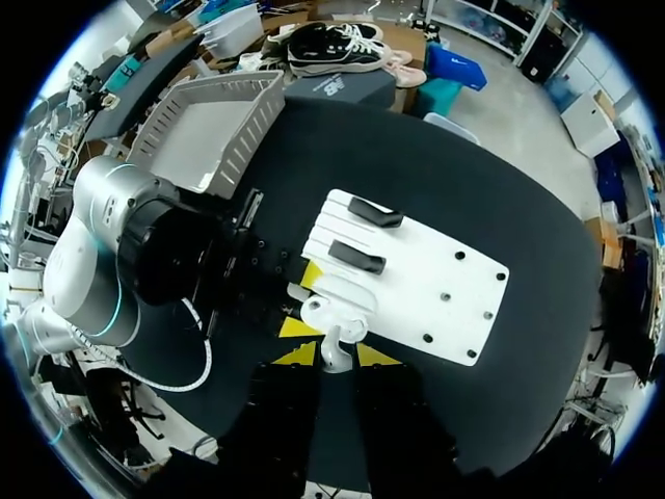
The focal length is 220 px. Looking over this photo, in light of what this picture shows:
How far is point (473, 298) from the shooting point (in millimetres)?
264

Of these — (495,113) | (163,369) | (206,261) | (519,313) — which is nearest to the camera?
(206,261)

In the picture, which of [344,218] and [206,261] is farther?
[344,218]

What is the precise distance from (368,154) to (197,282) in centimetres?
28.6

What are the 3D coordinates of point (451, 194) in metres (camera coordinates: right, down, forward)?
(0.172, -0.100, 0.288)

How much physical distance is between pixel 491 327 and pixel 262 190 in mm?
416

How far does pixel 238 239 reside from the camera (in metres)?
0.16

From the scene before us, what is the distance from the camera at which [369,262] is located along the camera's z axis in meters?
0.26

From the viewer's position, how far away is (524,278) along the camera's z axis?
265 millimetres

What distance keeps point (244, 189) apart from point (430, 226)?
0.29 metres

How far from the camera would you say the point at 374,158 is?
0.30 meters

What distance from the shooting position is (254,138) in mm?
302

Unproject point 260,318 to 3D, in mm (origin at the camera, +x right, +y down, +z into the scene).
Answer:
(-60, 45, 160)

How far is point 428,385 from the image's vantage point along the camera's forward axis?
268mm

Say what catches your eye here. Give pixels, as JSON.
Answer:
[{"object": "earbud", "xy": [331, 350]}]

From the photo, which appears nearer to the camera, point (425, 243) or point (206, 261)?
point (206, 261)

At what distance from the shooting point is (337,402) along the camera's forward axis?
0.917 feet

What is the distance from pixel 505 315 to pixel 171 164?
70.3cm
